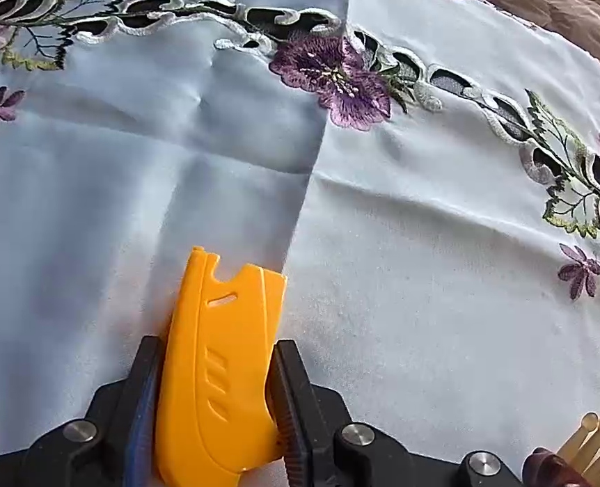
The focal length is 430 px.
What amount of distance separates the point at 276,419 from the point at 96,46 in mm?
174

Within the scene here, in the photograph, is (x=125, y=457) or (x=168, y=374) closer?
(x=125, y=457)

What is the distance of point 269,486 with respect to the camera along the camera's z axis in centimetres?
10.6

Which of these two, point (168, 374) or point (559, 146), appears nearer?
point (168, 374)

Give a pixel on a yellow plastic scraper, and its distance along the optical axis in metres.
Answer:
(215, 380), 0.097 metres

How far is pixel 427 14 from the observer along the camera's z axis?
23.5 centimetres

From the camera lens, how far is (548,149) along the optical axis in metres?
0.20

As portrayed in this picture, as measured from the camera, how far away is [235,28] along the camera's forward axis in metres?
0.19

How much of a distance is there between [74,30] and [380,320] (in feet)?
0.62

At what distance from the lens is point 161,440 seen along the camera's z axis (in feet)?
0.29

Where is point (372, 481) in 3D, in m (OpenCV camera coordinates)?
(0.015, 0.042, 0.067)

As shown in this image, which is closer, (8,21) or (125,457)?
(125,457)

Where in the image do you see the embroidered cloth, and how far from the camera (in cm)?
(80,171), 13.7 cm

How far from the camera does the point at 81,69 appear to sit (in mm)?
158

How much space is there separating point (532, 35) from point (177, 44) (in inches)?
10.09

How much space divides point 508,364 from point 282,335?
8.6 centimetres

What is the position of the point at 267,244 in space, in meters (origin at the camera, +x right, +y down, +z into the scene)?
(-0.011, 0.000, 0.141)

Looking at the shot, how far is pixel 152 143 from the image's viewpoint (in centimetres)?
14.9

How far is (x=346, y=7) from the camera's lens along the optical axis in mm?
211
